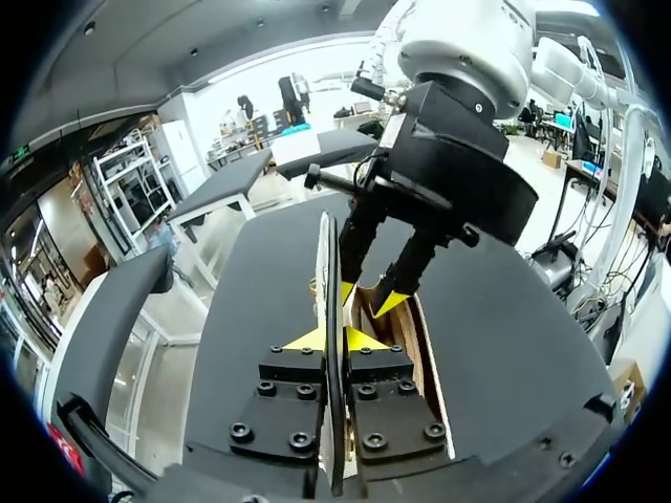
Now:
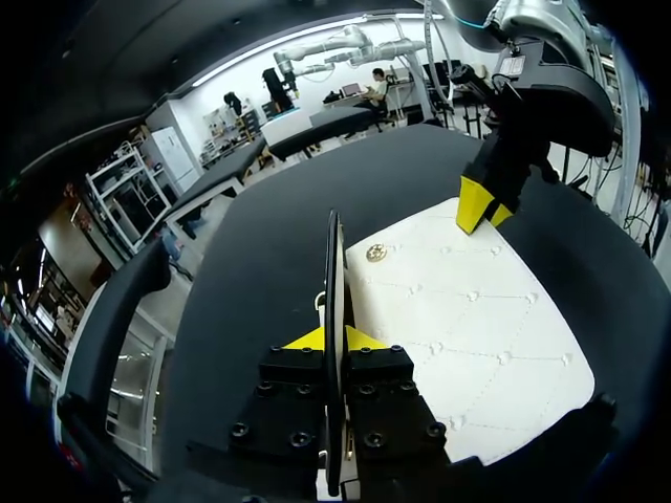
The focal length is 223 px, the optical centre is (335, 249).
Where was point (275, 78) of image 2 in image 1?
[289, 86]
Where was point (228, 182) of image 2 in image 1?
[234, 197]
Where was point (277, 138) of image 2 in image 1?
[285, 159]
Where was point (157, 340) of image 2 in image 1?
[149, 333]
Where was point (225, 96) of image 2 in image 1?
[239, 99]
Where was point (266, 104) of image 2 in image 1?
[278, 111]
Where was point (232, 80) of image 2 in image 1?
[247, 80]
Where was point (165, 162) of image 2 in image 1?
[171, 156]
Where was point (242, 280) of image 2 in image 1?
[256, 319]
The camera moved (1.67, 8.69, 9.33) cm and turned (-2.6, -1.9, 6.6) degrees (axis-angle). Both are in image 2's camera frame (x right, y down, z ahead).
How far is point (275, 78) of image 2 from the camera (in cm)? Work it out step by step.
Same point in image 1: (289, 86)
Lens distortion: too large to triangulate
Depth by eye ~ 337.0 cm
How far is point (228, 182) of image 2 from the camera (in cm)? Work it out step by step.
Same point in image 1: (234, 197)
Lens distortion: too large to triangulate
Depth by eye ~ 120.5 cm
